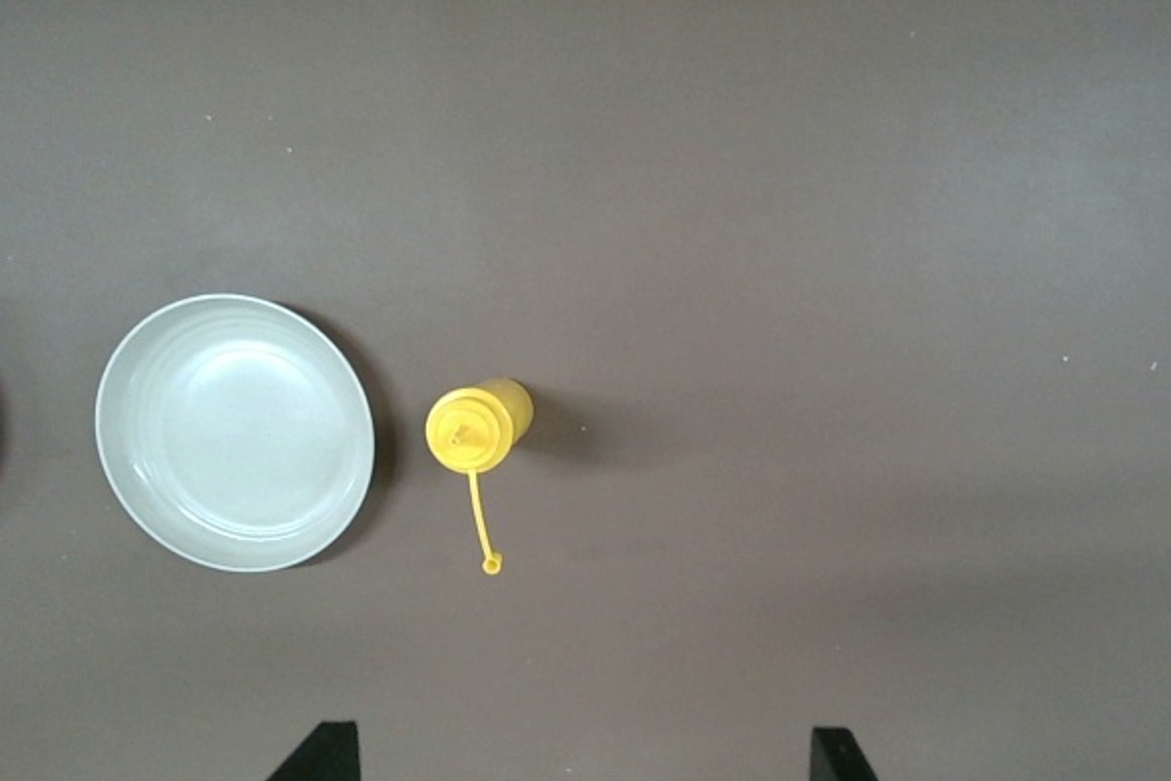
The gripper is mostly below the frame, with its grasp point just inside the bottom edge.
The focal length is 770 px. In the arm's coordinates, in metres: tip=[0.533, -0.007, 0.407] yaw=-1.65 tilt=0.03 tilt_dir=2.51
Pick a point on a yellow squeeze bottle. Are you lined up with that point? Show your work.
Yellow squeeze bottle: at (474, 425)
Going straight down, the gripper lands at: (630, 466)
Gap right in the picture ~ -0.081 m
Gap up in the picture ~ 0.045 m
Picture right, in the arm's axes = (cos(yaw), sin(yaw)) = (cos(-1.65), sin(-1.65)) = (-0.079, -0.997)
Picture up, in the arm's axes = (-sin(yaw), cos(yaw)) = (0.997, -0.079)
Move = gap right * picture right + gap up * picture up = -0.081 * (-0.079, -0.997) + 0.045 * (0.997, -0.079) = (0.051, 0.077) m
Goal = tip + move = (0.533, -0.007) + (0.051, 0.077) = (0.584, 0.070) m
Distance to move = sqrt(0.051**2 + 0.077**2) = 0.092 m
Lined up (within 0.02 m)? 0.092 >= 0.02, so no
